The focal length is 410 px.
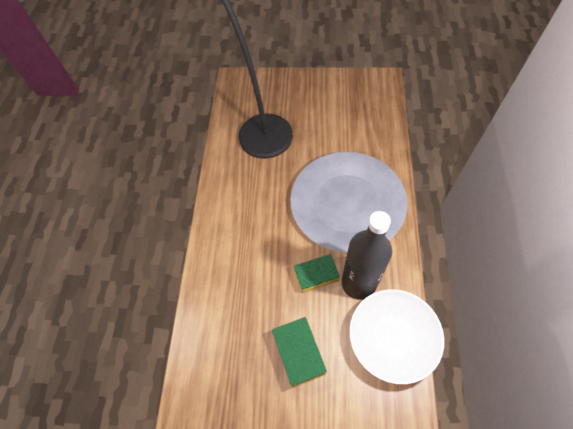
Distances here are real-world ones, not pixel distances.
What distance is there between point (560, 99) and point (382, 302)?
0.653 meters

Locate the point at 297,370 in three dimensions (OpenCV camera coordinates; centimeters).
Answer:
(2.1, 29.4, 78.3)

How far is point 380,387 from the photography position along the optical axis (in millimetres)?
795

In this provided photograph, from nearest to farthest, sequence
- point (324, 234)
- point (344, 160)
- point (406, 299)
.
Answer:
point (406, 299)
point (324, 234)
point (344, 160)

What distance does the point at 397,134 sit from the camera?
3.499 ft

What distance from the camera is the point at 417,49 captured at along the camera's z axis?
2.379 meters

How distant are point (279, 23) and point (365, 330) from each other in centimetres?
221.4

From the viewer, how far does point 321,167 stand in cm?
101.4

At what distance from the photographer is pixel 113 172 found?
209.0 cm

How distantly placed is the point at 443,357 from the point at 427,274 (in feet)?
1.110

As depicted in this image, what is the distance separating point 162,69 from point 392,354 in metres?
2.156

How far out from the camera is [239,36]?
814mm

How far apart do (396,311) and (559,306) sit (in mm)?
424

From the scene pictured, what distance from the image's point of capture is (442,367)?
5.230 ft

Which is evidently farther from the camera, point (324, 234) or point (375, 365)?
point (324, 234)

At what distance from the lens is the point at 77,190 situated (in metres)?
2.052

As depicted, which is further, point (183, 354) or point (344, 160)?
point (344, 160)

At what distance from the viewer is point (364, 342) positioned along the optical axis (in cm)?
82.3

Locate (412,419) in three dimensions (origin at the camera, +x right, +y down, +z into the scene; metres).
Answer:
(0.234, 0.380, 0.767)

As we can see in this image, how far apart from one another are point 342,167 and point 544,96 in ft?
1.796

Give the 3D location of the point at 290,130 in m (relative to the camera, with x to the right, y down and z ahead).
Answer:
(0.010, -0.217, 1.068)

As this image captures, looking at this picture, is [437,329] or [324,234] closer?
[437,329]

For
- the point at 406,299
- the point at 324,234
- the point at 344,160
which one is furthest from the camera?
the point at 344,160
